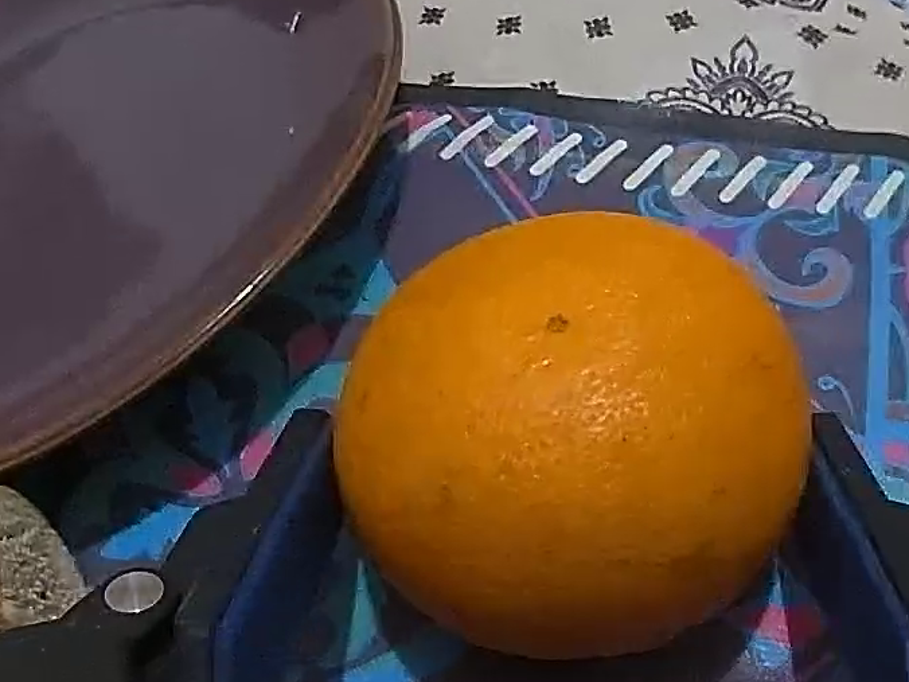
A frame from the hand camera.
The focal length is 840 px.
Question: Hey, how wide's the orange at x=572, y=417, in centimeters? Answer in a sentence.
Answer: The orange at x=572, y=417 is roughly 5.9 centimeters across.

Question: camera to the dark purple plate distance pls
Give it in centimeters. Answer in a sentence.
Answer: Measured from the camera, the dark purple plate is 17.6 centimeters away.

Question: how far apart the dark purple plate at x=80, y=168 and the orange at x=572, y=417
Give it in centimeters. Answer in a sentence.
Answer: The real-world distance between the dark purple plate at x=80, y=168 and the orange at x=572, y=417 is approximately 15.0 centimeters.

